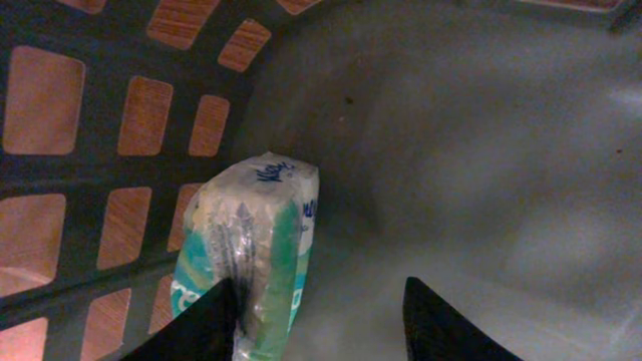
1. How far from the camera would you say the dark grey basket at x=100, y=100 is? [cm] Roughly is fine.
8 centimetres
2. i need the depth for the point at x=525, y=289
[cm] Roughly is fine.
10 centimetres
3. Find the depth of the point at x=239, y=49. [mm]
107 millimetres
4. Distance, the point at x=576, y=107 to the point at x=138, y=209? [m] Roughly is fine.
0.13 metres
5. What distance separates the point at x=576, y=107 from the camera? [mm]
89 millimetres
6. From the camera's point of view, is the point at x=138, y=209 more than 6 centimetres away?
yes
